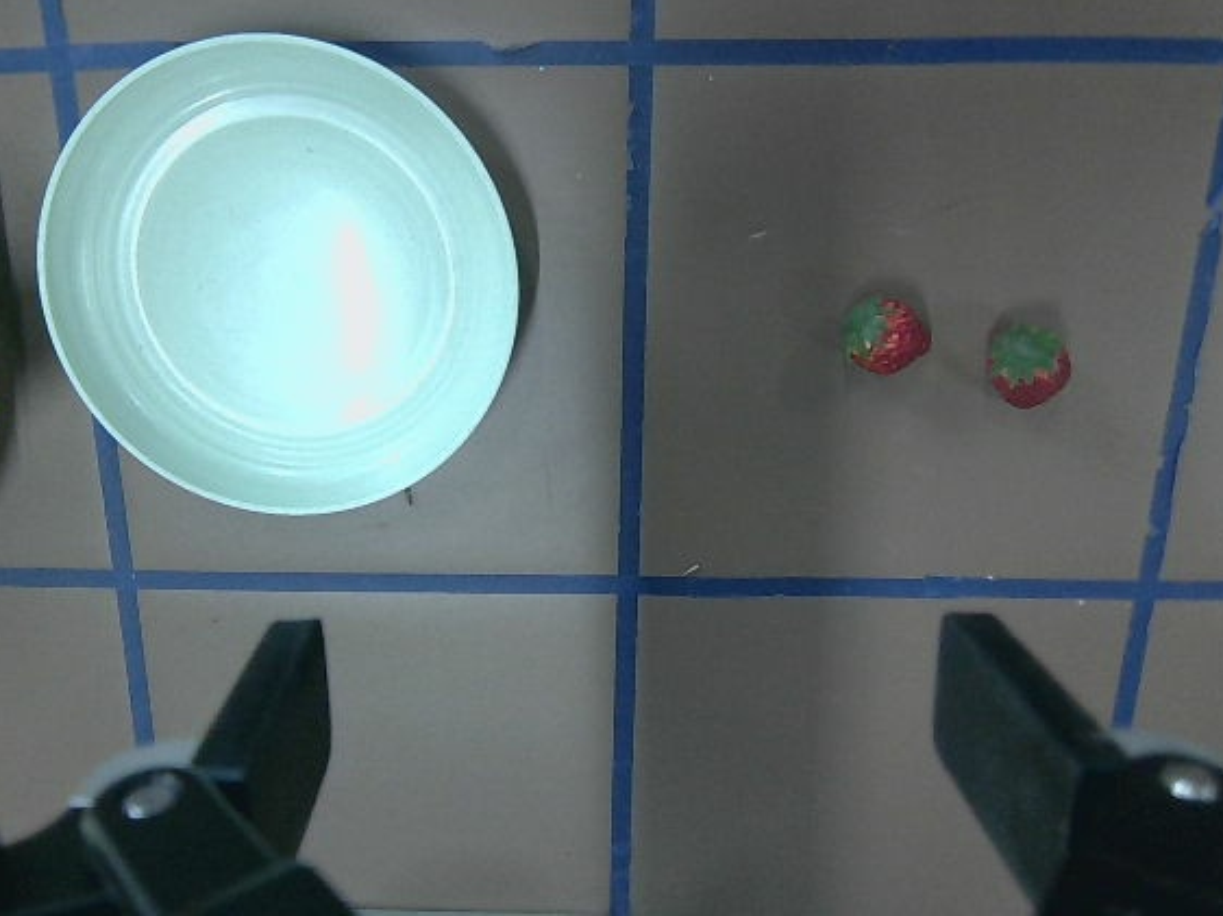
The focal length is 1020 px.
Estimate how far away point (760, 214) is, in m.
0.426
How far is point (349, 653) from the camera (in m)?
0.491
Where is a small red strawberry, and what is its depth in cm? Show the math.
Pixel: (884, 338)
Opposite edges: (859, 303), (905, 367)
Size in pixels = sqrt((905 - 859)^2 + (367 - 303)^2) = 79 px
Physical size ≈ 3.2 cm
Depth = focal length * physical size / size in pixels = 1020 * 3.2 / 79 = 41.3 cm
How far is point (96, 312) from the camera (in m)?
0.431
